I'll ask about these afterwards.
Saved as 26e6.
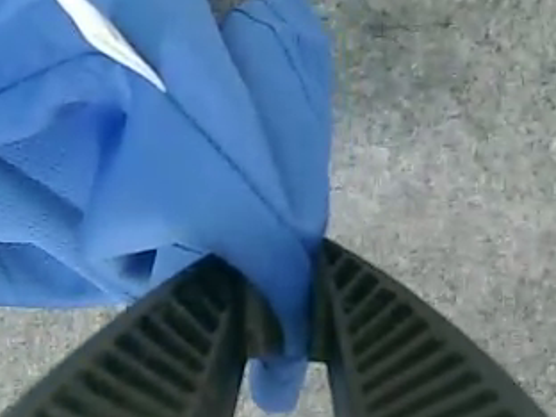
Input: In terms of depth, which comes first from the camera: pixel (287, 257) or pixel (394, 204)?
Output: pixel (287, 257)
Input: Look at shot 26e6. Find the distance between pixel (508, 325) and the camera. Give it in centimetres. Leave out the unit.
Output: 24.5
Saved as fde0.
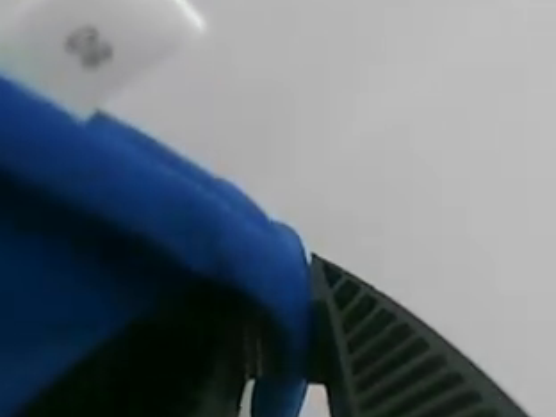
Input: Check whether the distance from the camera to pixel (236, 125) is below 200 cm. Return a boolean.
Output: True
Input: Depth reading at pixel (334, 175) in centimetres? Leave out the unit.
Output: 70.4
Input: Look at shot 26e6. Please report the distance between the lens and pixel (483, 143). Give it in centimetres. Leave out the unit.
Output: 22.9
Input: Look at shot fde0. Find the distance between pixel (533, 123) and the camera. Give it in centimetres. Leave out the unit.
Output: 61.6
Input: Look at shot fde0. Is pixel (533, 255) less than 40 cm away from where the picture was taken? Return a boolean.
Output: False
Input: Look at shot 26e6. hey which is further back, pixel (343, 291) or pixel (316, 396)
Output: pixel (316, 396)
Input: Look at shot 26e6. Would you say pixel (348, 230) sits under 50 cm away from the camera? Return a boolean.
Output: True
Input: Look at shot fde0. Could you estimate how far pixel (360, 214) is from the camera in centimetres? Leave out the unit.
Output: 69.6
